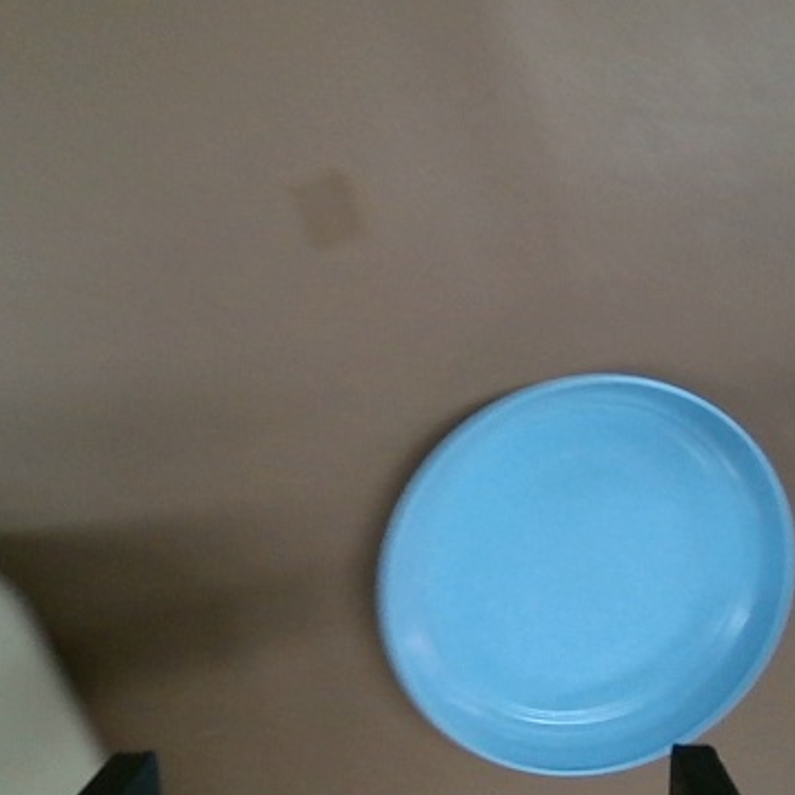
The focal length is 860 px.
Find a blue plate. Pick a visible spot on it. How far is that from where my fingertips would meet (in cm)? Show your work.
Where the fingertips would meet: at (421, 768), depth: about 16.4 cm
Blue plate: at (587, 576), depth: about 42.1 cm
Forward = object depth - fingertip depth = 42.1 - 16.4 = 25.7 cm
Right of the fingertips: about 6.5 cm
Down from the fingertips: about 0.3 cm
Straight-line distance = sqrt(forward^2 + right^2 + down^2) = sqrt(25.7^2 + 6.5^2 + 0.3^2) = 26.5 cm
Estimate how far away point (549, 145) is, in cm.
38.1
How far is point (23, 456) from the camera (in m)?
0.371
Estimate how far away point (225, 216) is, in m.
0.365
